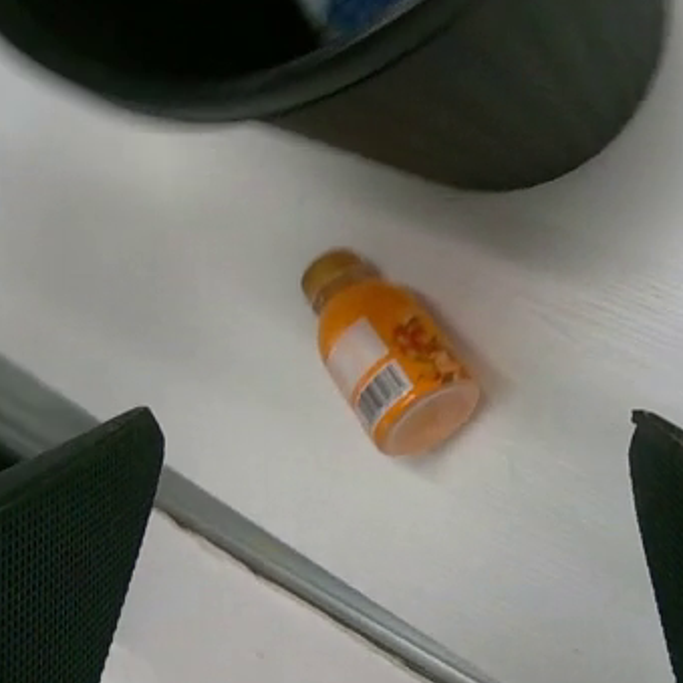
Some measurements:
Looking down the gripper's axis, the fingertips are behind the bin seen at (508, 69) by 14 cm.
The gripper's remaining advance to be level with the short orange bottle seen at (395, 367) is 16 cm.
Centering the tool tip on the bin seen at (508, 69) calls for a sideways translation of 3 cm right.
